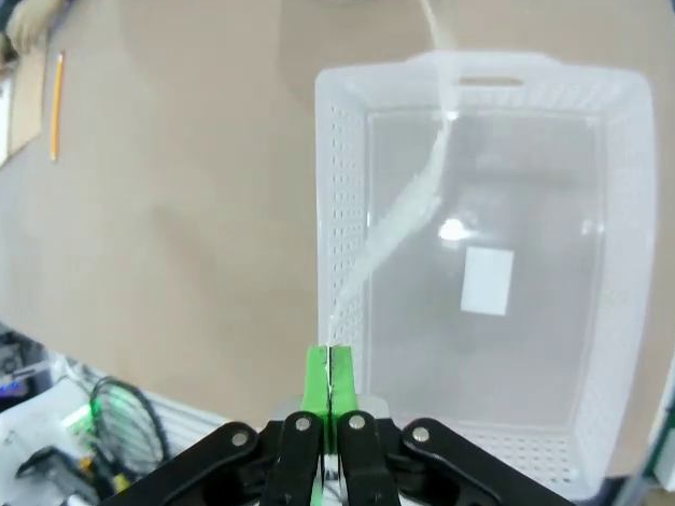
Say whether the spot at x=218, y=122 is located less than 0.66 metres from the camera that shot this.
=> Yes
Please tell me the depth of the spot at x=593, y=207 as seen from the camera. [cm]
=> 25
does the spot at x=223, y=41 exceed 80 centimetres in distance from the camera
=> No
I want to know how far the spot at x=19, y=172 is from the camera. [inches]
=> 20
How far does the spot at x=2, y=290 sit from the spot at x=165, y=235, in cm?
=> 56
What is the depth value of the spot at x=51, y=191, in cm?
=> 47
